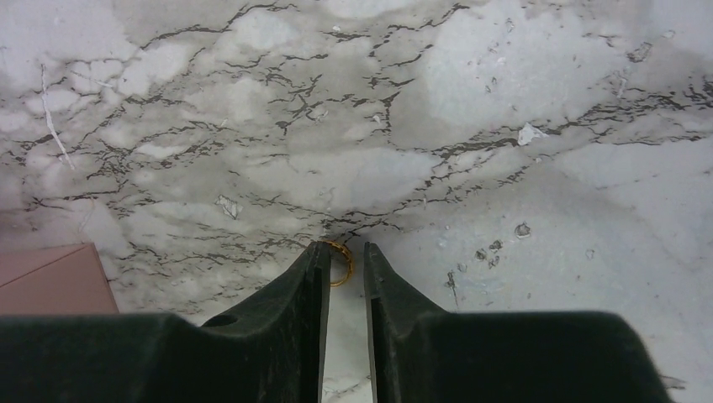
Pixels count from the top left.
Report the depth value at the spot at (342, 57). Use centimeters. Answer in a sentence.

It's roughly 13.4 cm from the lens.

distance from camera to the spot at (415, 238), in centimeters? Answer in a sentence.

It's about 15.0 cm away.

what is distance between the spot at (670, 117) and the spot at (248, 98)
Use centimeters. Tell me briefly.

Best guess: 15.4 cm.

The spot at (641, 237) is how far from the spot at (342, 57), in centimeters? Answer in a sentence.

I get 13.4 cm.

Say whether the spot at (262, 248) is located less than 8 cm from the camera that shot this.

no

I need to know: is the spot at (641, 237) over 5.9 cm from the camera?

yes

